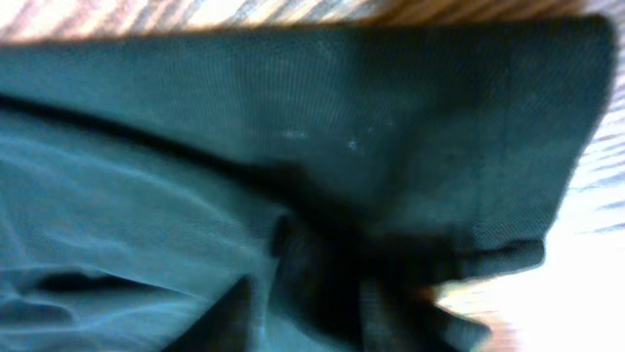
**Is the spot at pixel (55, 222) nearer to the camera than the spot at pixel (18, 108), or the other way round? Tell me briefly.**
The spot at pixel (18, 108) is nearer the lens.

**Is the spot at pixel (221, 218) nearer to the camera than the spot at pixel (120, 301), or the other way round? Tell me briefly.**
The spot at pixel (221, 218) is nearer the lens.

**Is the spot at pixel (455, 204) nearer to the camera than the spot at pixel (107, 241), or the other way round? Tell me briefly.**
The spot at pixel (455, 204) is nearer the lens.

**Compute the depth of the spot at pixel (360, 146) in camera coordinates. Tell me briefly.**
The spot at pixel (360, 146) sits about 8.0 cm away.

